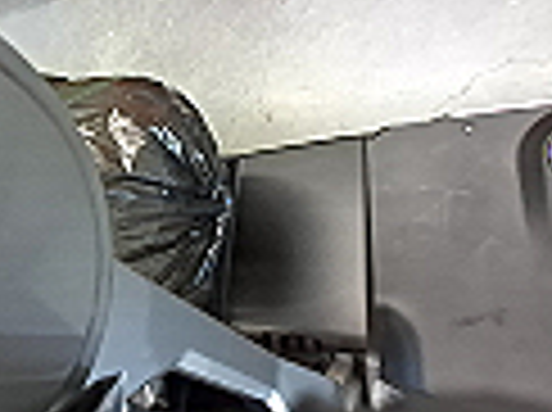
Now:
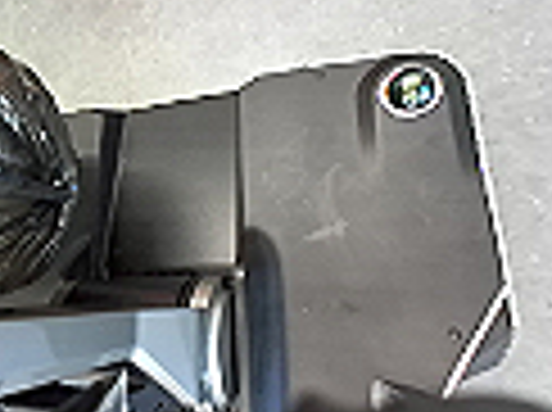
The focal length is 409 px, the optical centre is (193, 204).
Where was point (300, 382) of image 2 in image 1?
out of view
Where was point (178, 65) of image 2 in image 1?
[320, 73]
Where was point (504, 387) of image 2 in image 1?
out of view
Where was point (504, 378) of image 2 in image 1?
out of view
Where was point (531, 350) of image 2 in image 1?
out of view
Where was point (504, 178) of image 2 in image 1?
out of view
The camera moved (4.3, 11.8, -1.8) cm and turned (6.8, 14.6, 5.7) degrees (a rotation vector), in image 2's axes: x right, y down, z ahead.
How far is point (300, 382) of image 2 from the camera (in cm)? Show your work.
In image 1: out of view, so can't triangulate
Depth ≈ 36.5 cm
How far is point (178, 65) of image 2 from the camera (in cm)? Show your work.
In image 1: (320, 73)
Lens distortion: small
With the camera's turn undone = (320, 73) rotated by (-6.8, -14.6, -5.7) degrees = (200, 123)
Shift in y = 123 − 65 = 58 px
Pixels from centre = 123 − 204 = -81 px
Depth = (focal length × move down − pixels from centre × move ahead) ÷ shift = (409 × 11.8 − (-81) × (-1.8)) ÷ 58 = (4826.2 − 145.8) ÷ 58 = 4680.4 ÷ 58 = 80.7 cm
